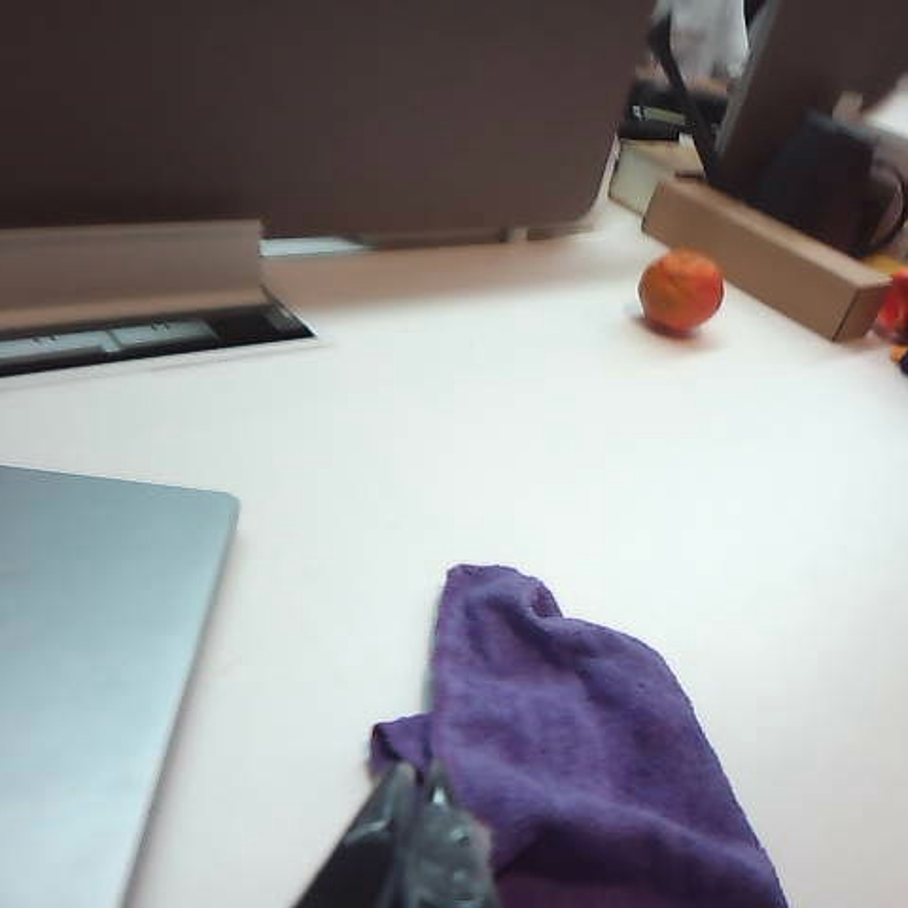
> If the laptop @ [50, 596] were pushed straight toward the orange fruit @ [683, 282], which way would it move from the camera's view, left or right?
right
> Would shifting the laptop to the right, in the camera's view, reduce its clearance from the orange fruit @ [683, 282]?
yes
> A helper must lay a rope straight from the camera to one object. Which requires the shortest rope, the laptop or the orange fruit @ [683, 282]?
the laptop
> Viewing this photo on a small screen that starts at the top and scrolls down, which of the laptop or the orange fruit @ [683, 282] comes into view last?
the laptop
